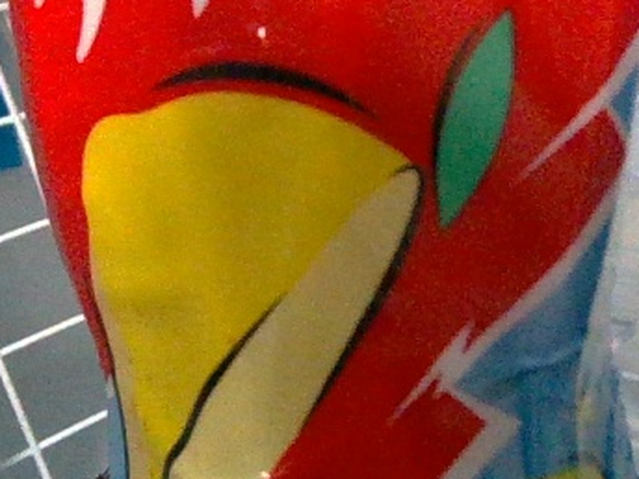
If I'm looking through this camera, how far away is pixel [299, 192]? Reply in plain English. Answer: Pixel [299, 192] has a depth from the camera of 0.057 m.
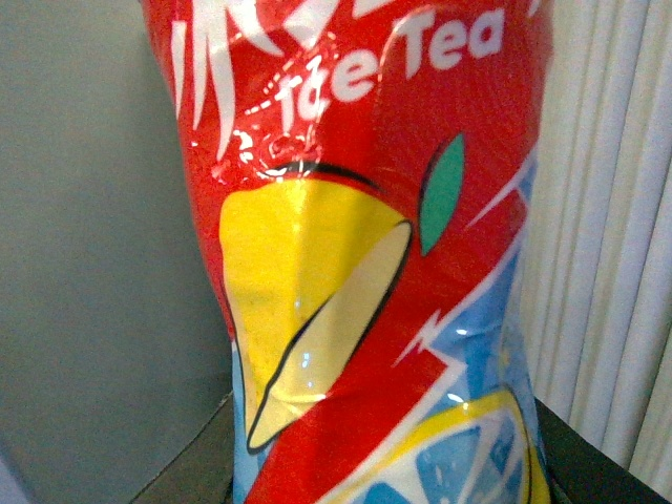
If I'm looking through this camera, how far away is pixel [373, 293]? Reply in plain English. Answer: Pixel [373, 293] has a depth from the camera of 0.062 m.
